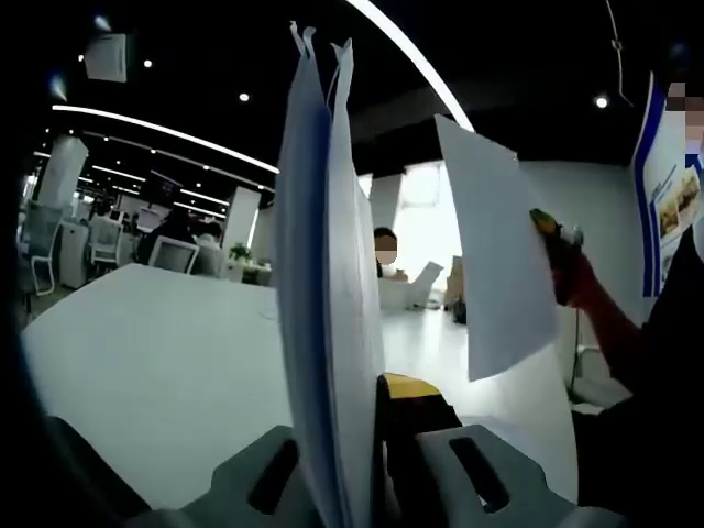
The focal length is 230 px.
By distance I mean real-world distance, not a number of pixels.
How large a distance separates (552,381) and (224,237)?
5.928 metres

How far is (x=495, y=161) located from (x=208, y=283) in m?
0.924

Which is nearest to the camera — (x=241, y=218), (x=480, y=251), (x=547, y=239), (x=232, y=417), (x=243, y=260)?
(x=232, y=417)

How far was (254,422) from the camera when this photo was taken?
130 millimetres

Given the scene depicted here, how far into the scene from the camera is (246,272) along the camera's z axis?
2.898 m

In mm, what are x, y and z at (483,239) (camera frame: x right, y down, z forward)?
(117, -27, 224)

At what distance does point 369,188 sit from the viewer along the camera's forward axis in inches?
149.89

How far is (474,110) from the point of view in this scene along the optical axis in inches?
78.73

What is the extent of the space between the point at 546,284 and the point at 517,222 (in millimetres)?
102

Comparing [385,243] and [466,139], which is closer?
[466,139]

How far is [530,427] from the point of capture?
15.1 cm

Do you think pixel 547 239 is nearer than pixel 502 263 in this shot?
No

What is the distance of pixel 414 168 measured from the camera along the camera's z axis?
3.263 m

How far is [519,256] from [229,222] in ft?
19.204

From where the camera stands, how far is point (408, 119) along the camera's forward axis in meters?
2.435

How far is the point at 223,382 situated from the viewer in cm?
17.1

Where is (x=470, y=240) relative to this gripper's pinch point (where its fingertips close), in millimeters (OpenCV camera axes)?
(101, -75, 92)

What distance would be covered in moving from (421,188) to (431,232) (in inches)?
27.74

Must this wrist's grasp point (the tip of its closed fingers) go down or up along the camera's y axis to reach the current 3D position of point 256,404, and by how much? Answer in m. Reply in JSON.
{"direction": "down", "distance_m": 0.071}

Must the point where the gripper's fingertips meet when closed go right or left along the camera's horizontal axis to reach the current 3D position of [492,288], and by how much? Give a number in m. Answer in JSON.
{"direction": "right", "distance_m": 0.126}

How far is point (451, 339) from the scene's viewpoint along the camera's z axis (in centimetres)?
60.9

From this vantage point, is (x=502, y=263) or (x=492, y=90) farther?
(x=492, y=90)

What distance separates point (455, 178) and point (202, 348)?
36.3 centimetres

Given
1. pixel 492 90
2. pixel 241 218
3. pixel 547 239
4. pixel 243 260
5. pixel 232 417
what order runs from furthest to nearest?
pixel 241 218 > pixel 243 260 > pixel 492 90 > pixel 547 239 > pixel 232 417

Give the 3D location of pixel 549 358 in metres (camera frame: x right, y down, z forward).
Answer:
(0.457, 0.240, 0.431)

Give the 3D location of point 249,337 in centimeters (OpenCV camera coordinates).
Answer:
(-19.7, 11.6, 32.2)

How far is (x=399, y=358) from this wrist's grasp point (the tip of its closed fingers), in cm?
28.7
